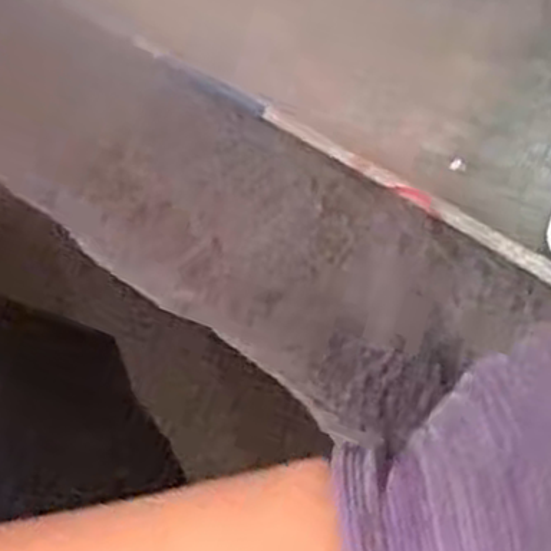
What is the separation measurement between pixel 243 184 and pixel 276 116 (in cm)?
2.5

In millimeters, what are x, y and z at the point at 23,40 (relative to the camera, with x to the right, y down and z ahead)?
(-83, -77, 347)

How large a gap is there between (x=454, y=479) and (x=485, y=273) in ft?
0.31

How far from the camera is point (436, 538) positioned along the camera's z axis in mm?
267

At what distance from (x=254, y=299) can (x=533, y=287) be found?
3.47 inches

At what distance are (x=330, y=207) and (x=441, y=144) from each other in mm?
46

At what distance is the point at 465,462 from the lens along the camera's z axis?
0.900 ft

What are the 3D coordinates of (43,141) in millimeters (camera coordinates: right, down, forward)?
(-75, -43, 343)

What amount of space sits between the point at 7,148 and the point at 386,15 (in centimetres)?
13.9

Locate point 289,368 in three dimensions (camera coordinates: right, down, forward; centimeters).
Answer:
(0.4, 2.7, 33.6)

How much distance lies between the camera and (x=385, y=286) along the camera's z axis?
34.3 centimetres

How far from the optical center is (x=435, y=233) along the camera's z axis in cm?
35.1

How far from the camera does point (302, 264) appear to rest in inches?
13.48

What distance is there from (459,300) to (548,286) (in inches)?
1.20

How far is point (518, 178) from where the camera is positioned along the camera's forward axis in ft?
1.17

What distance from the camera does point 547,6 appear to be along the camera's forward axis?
1.235ft

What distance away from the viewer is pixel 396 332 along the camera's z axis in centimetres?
33.9

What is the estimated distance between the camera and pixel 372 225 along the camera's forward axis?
1.143ft
